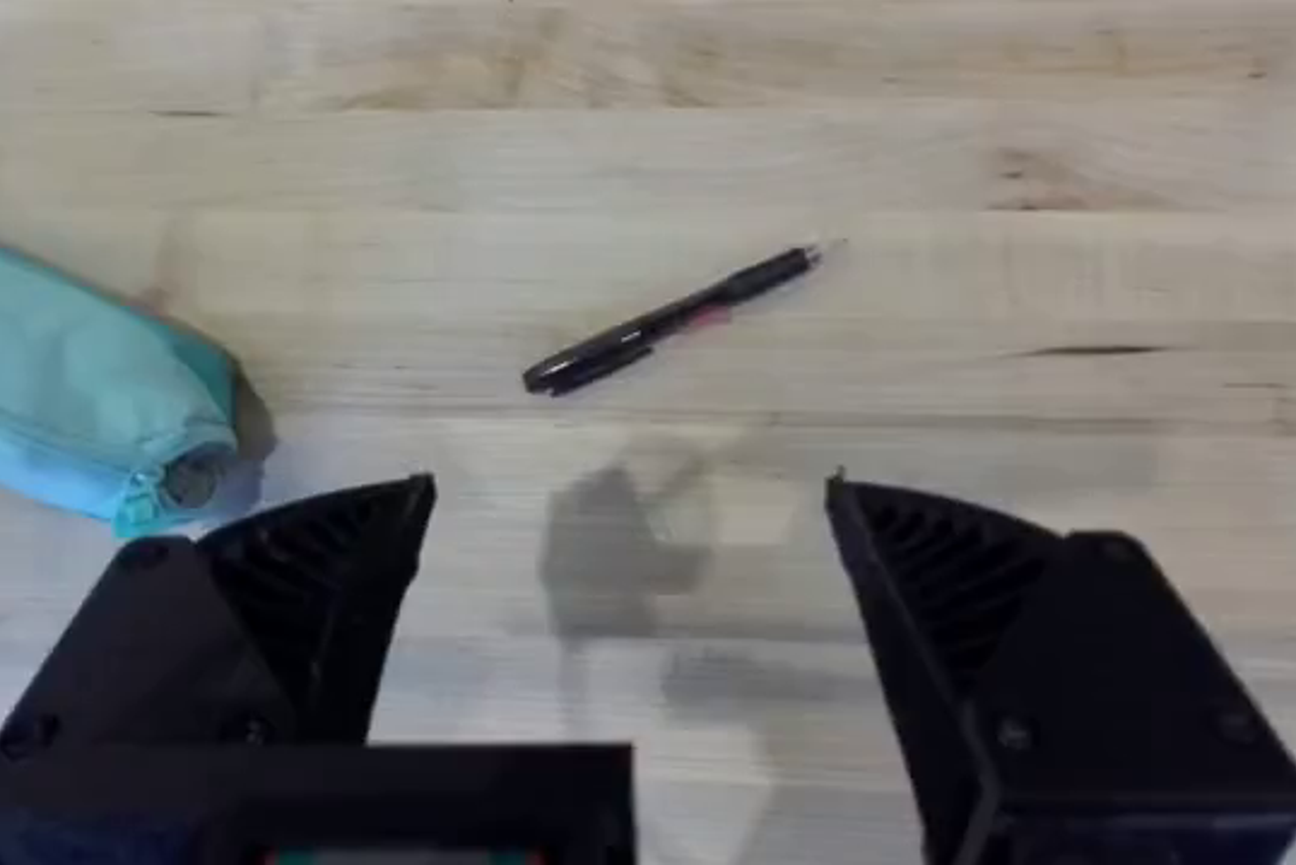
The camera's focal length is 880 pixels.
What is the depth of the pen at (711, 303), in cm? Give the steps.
True size ≈ 13.5 cm
Opposite edges: (528, 389), (823, 251)
Size in pixels = √((823 − 528)² + (389 − 251)²) = 326 px
Depth = focal length × true size ÷ size in pixels = 880 × 13.5 ÷ 326 = 36.4 cm
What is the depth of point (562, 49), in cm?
38.9
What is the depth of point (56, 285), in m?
0.361
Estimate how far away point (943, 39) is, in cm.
37.4
